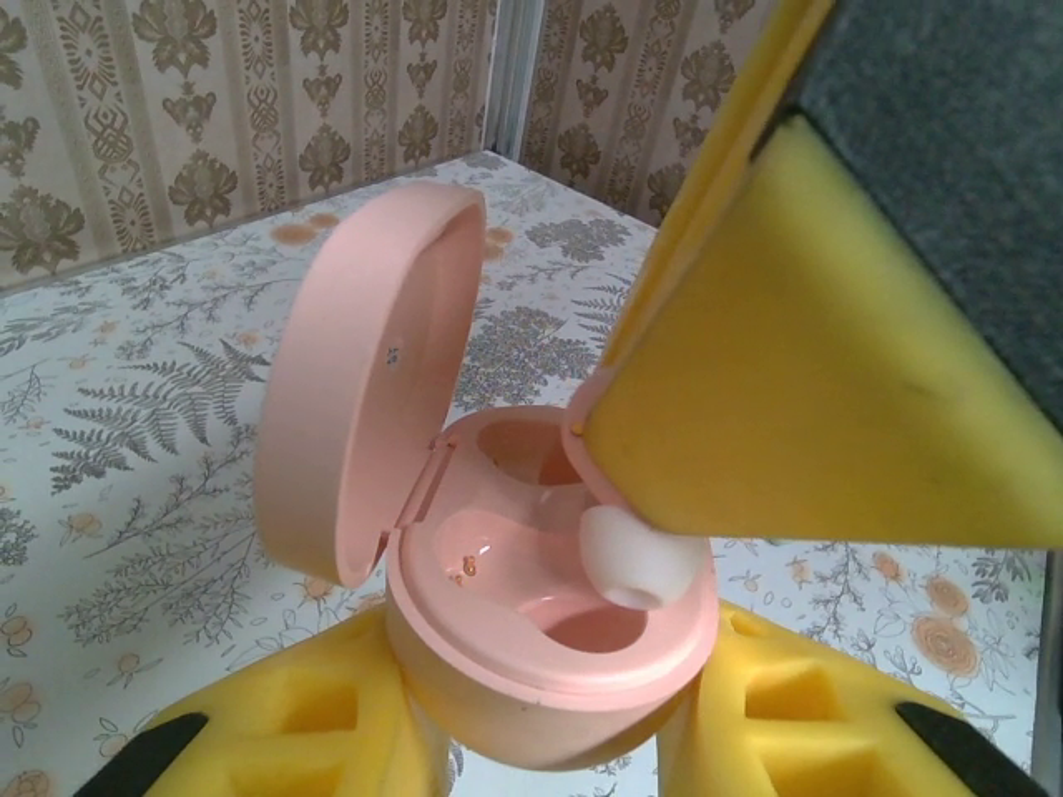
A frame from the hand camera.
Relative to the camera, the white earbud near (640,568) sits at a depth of 0.068 metres.
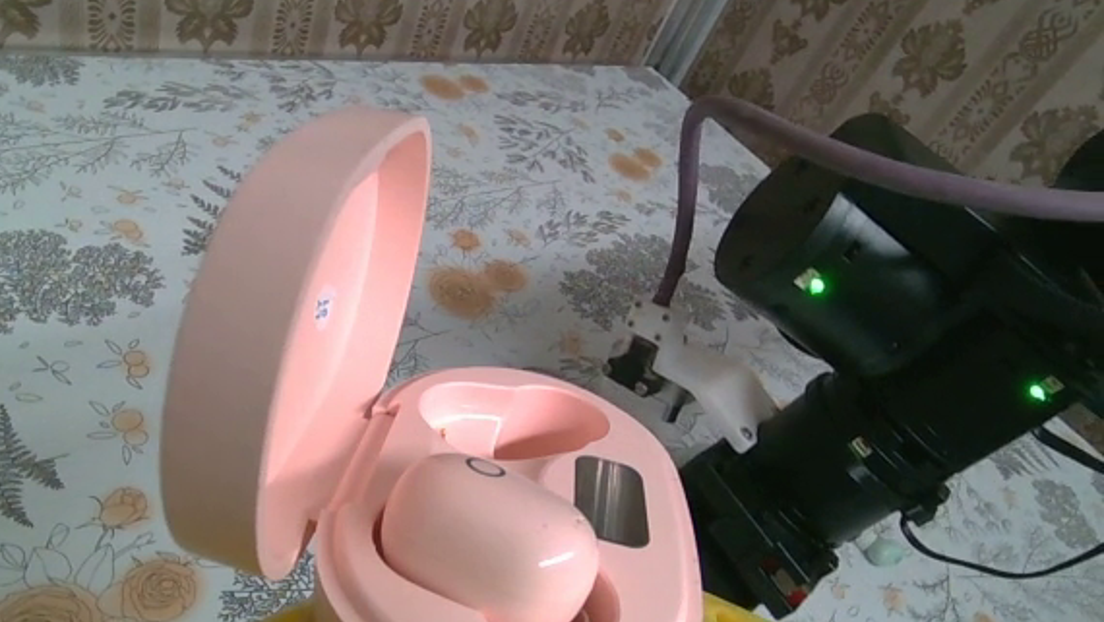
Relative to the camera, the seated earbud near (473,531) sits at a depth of 0.067 metres.
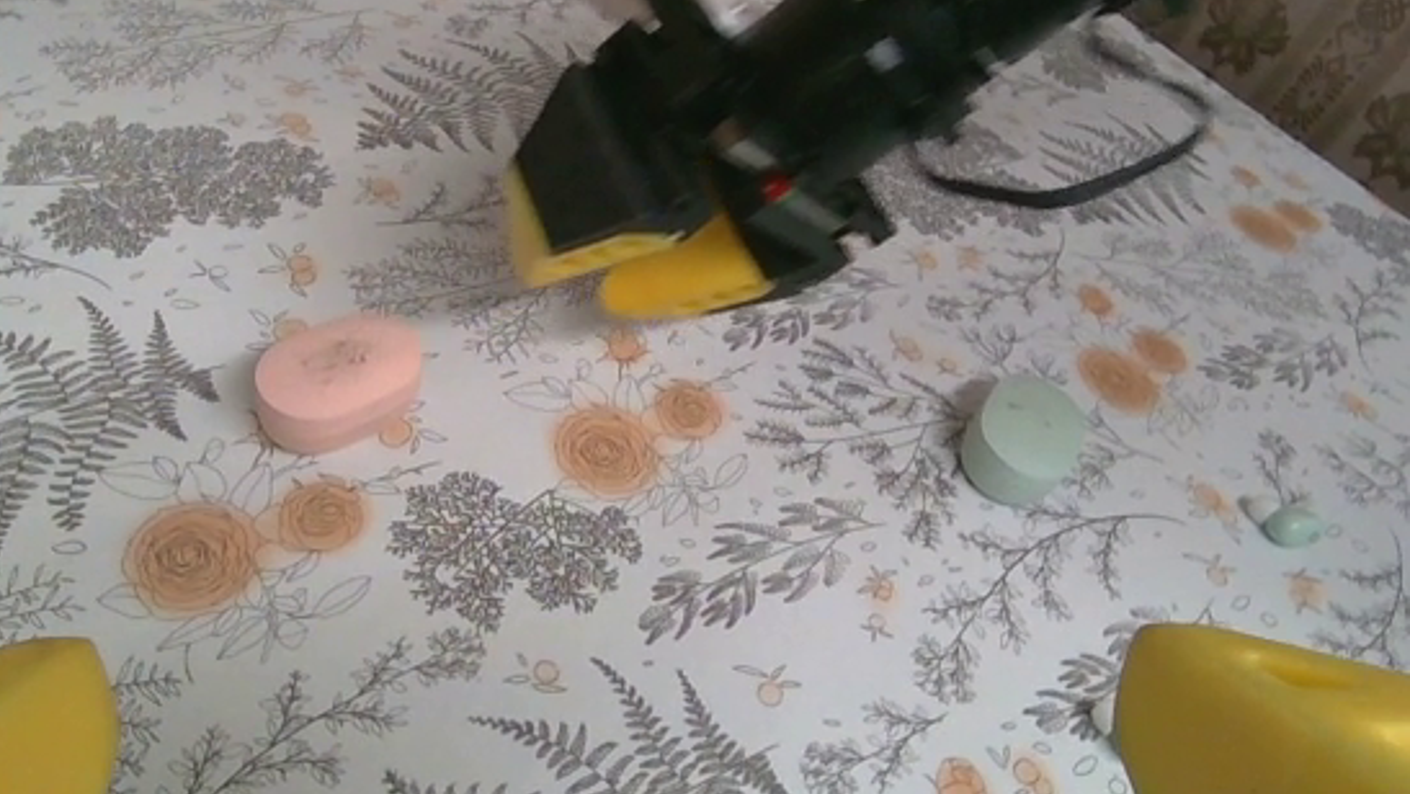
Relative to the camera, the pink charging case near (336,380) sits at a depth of 0.339 metres.
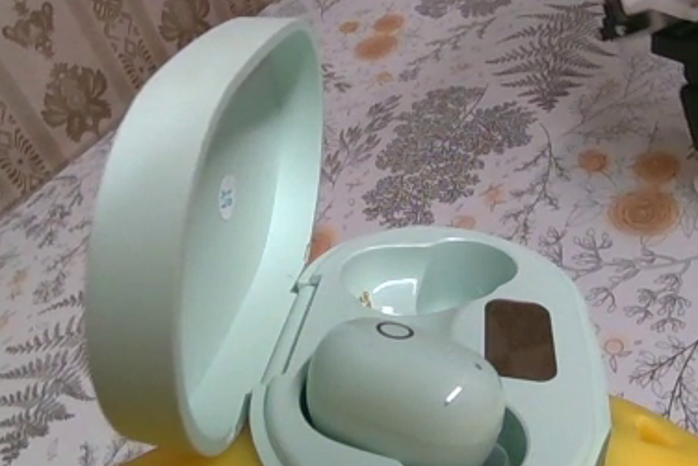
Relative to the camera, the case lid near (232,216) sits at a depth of 0.093 metres.
